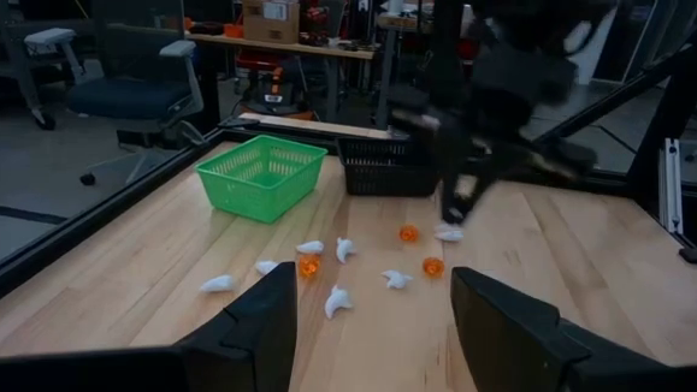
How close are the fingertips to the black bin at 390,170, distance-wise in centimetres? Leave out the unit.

44.5

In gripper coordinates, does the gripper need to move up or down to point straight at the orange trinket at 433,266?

down

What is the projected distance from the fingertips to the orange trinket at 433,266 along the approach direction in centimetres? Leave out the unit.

28.8

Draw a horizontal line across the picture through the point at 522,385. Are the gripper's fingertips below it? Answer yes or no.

no

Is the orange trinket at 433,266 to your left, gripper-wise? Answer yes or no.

no

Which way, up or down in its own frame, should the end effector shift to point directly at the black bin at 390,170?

down

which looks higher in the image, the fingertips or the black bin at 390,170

the black bin at 390,170

